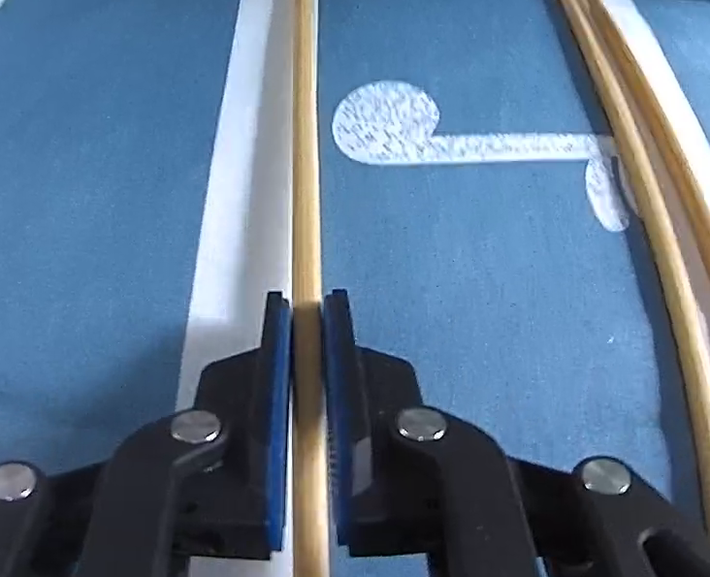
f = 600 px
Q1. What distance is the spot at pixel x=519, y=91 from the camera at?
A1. It's 17.8 cm away.

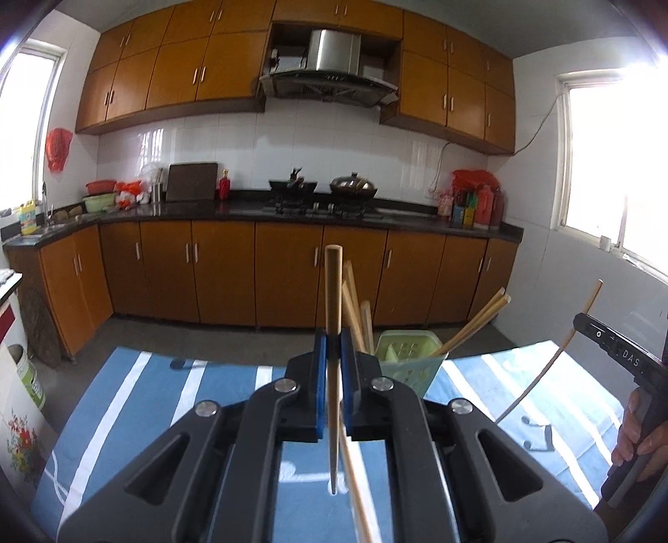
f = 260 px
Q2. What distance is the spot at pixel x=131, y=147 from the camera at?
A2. It's 146.2 cm away.

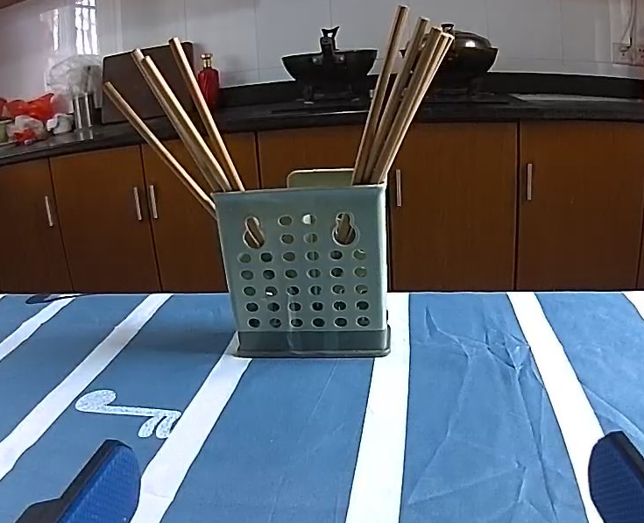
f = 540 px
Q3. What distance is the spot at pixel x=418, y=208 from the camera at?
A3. It's 155.3 cm away.

